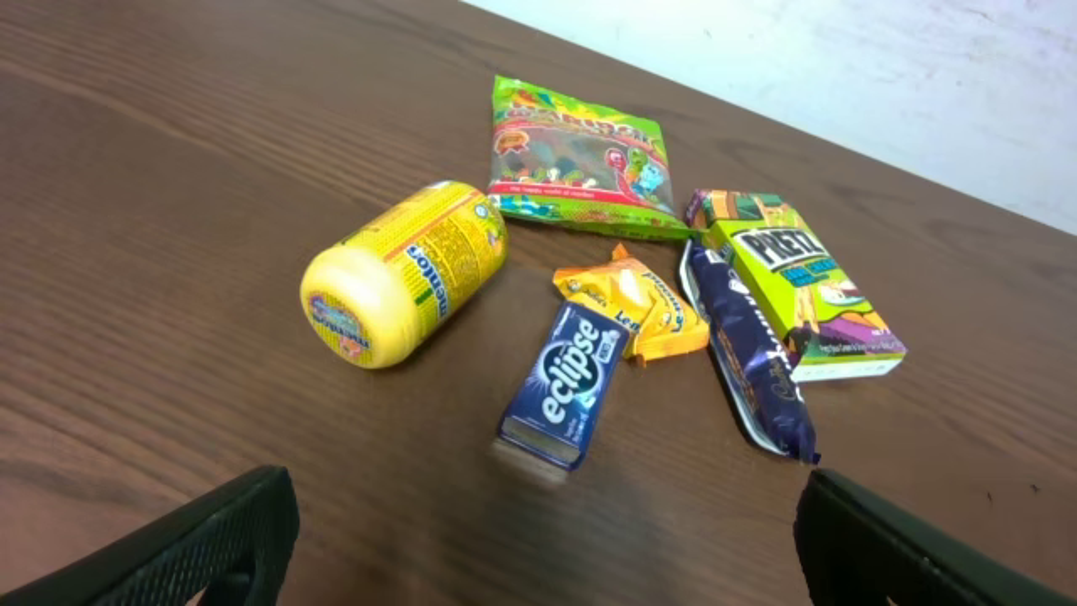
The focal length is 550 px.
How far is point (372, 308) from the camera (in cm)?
21.7
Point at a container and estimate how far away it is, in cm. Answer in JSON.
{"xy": [387, 283], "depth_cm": 22.1}
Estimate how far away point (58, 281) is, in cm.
24.4
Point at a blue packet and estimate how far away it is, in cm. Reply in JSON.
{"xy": [556, 406], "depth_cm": 23.8}
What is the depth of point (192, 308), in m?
0.252
